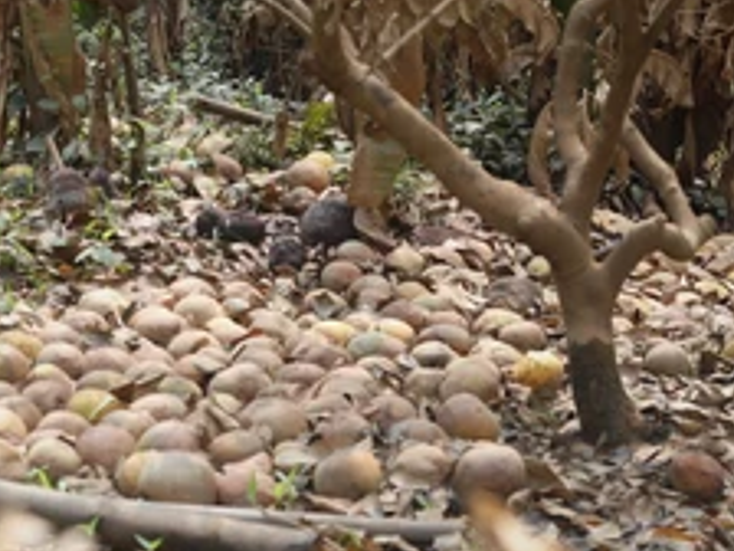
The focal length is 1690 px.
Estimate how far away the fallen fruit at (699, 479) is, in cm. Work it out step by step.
Opposite edges: (666, 475), (725, 475)
Actual size ≈ 11.5 cm
Size in pixels = 725 - 666 = 59 px
Depth = focal length × actual size / size in pixels = 1690 × 11.5 / 59 = 329.4 cm
